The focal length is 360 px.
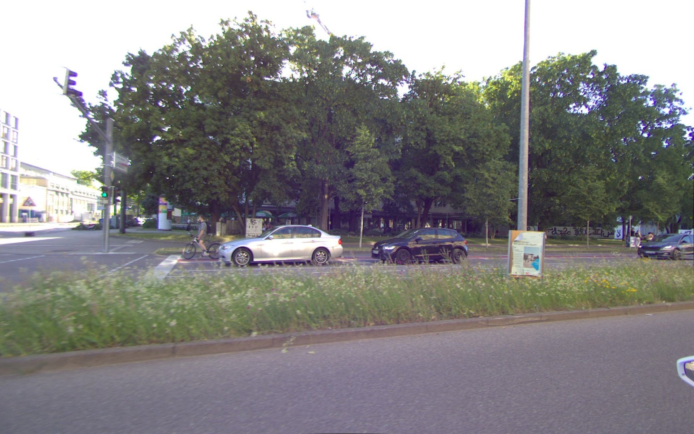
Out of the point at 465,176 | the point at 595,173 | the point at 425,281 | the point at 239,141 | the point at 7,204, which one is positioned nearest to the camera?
the point at 425,281

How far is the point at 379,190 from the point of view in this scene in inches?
847

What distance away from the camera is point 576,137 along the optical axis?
106ft

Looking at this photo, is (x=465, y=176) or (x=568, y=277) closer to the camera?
(x=568, y=277)

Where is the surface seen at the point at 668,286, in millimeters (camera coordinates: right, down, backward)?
(6543, 1311, -7300)

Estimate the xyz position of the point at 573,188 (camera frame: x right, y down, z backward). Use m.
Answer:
(19.20, -2.53, -30.52)

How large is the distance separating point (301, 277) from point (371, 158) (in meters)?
16.8

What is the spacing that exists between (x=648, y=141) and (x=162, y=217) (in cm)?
5605

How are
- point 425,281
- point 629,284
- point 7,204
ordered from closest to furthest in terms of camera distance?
point 425,281 < point 629,284 < point 7,204

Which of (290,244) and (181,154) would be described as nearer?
(290,244)

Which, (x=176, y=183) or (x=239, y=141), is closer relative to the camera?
(x=239, y=141)

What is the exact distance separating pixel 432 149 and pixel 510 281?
2338 cm

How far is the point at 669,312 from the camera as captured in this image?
599 centimetres

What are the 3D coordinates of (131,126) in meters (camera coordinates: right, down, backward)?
(-12.71, -5.23, -20.70)

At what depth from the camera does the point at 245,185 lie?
2534cm

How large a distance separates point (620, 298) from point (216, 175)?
75.0ft

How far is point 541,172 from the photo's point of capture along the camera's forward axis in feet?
105

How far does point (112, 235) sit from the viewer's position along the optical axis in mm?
24943

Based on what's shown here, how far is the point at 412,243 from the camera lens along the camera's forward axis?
14.0 m

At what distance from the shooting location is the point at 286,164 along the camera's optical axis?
22992mm

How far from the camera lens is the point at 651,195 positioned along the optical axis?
3366cm

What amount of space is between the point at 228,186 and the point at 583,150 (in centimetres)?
2941

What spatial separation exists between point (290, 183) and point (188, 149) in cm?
1004
